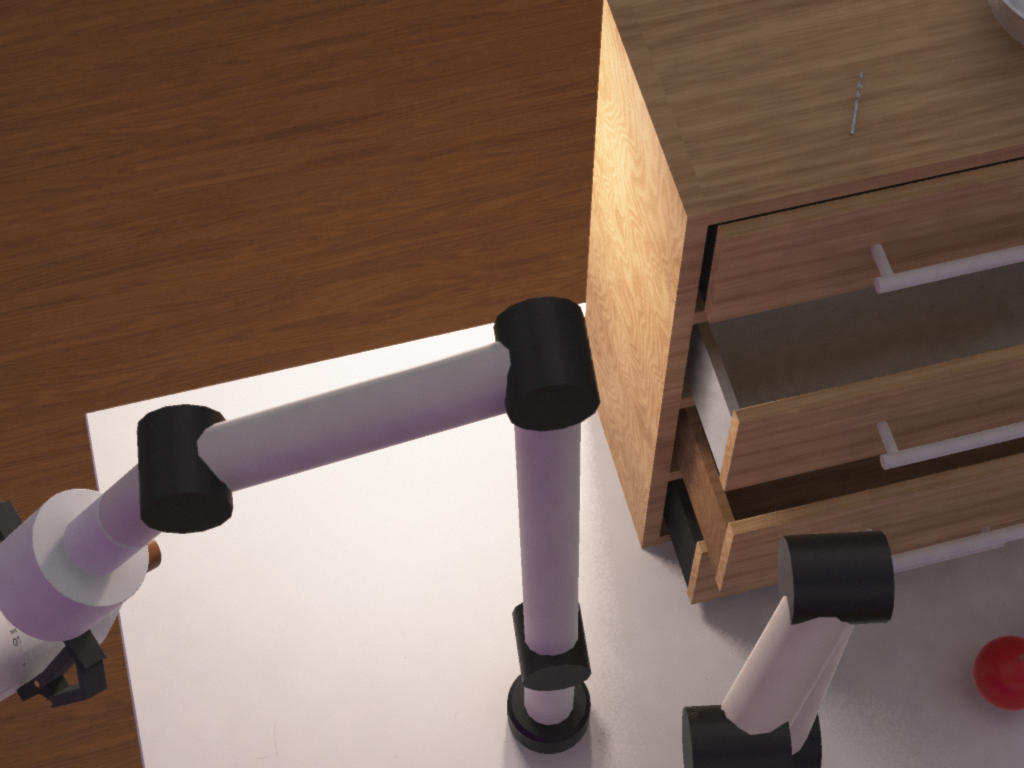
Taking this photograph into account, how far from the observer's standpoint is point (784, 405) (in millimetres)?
1297

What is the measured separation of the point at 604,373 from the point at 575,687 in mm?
280

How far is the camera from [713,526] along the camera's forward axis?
4.773 ft

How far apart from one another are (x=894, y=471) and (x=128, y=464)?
68.8cm

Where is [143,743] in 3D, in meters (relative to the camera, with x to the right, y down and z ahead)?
(-0.312, 0.304, 1.564)

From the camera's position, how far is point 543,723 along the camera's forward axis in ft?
5.031

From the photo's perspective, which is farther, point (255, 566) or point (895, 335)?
point (255, 566)

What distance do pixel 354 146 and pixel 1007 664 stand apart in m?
1.731

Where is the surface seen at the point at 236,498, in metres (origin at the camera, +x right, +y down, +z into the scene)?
(-0.250, 0.104, 1.678)

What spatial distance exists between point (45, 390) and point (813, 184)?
1.812 metres

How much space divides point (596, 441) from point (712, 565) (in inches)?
8.32

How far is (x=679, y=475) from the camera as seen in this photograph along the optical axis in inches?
60.68

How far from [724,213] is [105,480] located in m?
0.725

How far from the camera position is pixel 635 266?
1402mm

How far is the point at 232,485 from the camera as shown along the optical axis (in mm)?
1071

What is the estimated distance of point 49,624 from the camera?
1169mm

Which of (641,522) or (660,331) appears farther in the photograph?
(641,522)

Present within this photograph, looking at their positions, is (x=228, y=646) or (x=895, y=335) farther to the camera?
(x=228, y=646)

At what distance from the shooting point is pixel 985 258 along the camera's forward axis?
4.151 ft

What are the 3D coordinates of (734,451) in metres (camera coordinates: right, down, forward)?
(0.160, 0.048, 1.326)

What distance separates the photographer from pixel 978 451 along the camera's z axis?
1.538 metres

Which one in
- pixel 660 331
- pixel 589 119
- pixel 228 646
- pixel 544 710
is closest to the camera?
pixel 660 331

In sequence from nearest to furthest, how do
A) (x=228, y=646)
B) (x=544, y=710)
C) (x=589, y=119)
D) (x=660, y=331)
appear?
(x=660, y=331) → (x=544, y=710) → (x=228, y=646) → (x=589, y=119)
